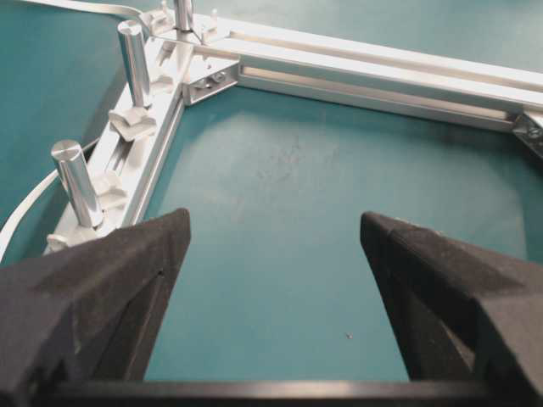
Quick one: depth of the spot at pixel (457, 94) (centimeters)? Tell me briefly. The camera is separated from the spot at pixel (457, 94) by 33.7 cm.
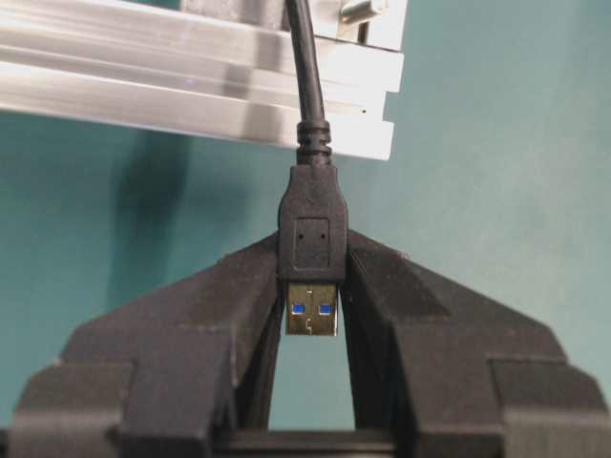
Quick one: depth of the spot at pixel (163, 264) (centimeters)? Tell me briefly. The camera is separated from the spot at pixel (163, 264) by 18.1 cm.
